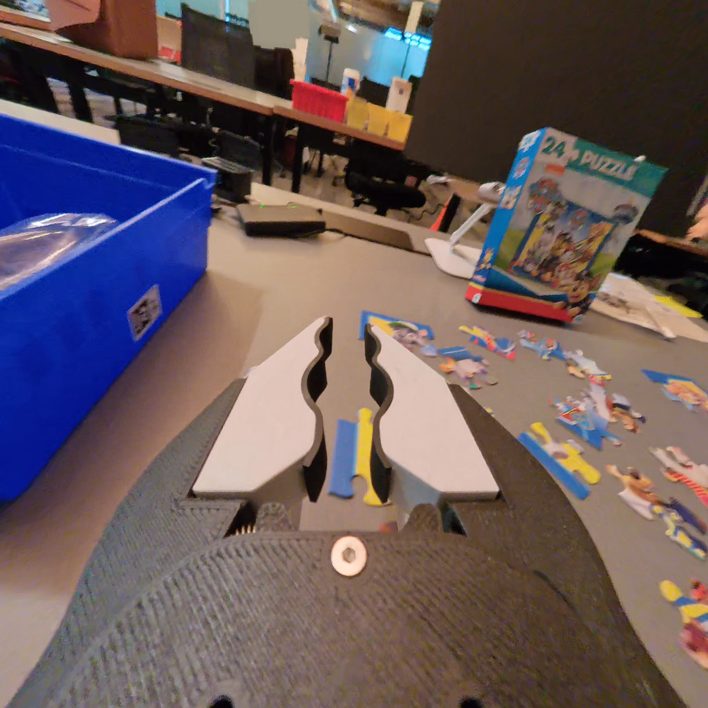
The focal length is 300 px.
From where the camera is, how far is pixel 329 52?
3.725 metres

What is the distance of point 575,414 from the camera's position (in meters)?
0.309

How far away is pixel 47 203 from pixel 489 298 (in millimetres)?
525

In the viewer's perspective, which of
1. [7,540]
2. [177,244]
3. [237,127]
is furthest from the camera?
[237,127]

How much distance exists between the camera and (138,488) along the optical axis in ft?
0.218

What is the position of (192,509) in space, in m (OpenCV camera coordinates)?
(-0.033, 0.032, 0.060)

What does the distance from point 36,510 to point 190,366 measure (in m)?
0.115

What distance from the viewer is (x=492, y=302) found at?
426 mm

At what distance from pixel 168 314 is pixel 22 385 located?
0.484ft

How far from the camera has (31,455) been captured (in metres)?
0.149

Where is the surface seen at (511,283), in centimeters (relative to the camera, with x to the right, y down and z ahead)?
(22.1, -9.9, 41.8)

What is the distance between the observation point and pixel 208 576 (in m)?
0.047

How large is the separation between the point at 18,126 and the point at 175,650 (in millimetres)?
428

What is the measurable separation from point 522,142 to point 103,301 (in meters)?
0.476

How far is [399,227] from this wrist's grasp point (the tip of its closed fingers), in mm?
577

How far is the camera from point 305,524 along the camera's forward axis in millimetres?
172

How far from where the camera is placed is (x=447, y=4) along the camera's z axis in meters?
0.363

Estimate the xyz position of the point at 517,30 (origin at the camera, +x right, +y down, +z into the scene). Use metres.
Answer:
(0.205, -0.406, 0.372)

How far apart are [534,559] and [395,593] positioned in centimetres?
2.7

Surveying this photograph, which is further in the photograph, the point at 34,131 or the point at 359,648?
the point at 34,131

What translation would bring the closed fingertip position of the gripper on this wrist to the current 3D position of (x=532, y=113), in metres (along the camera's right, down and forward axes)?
(0.240, -0.310, 0.247)

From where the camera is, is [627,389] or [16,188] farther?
[627,389]

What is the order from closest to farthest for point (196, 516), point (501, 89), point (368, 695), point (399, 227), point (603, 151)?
1. point (368, 695)
2. point (196, 516)
3. point (603, 151)
4. point (501, 89)
5. point (399, 227)

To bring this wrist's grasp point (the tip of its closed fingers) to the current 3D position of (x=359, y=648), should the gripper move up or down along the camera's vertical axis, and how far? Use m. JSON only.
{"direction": "down", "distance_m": 0.055}

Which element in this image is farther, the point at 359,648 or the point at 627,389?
the point at 627,389

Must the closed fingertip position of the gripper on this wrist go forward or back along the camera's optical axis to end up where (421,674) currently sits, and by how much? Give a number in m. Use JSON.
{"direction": "back", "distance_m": 0.114}

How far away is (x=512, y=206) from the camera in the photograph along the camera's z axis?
14.86 inches
